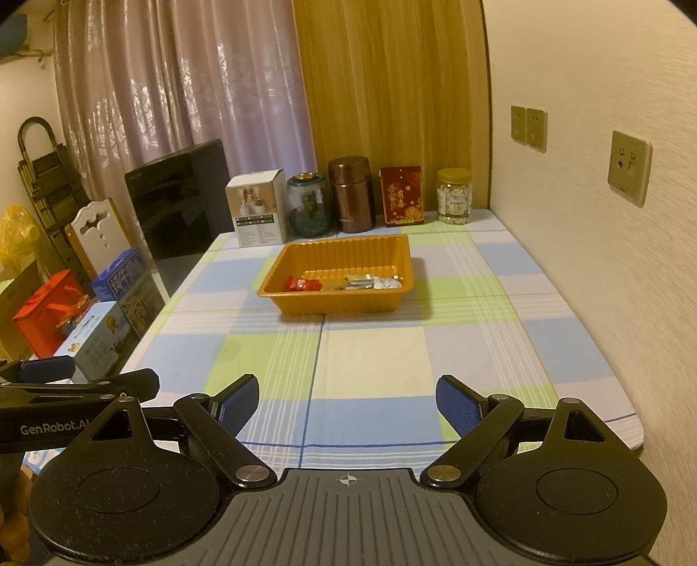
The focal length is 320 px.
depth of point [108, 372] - 32 inches.
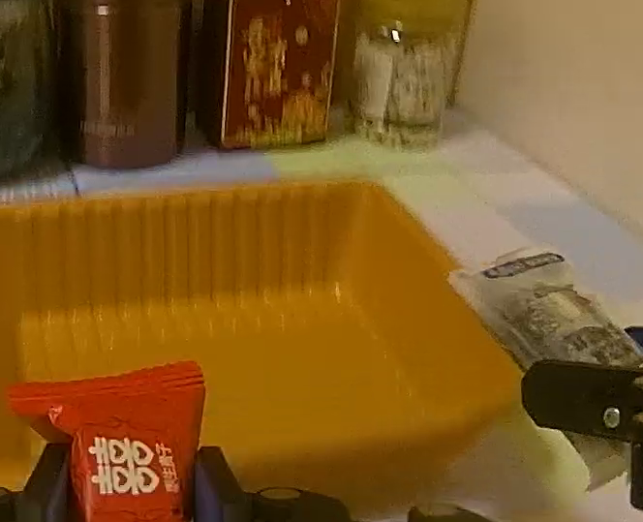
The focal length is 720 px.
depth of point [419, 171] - 26 inches.
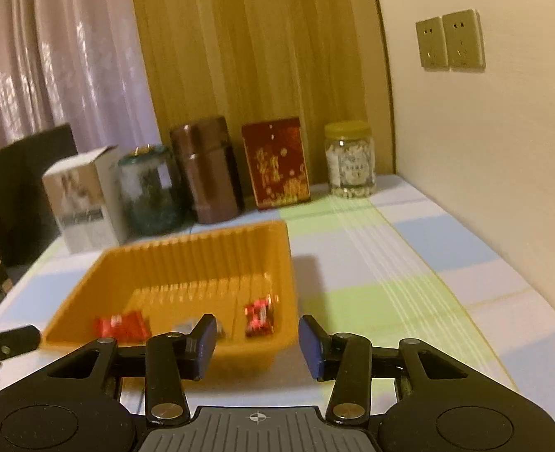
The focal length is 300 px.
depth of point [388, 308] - 13 inches.
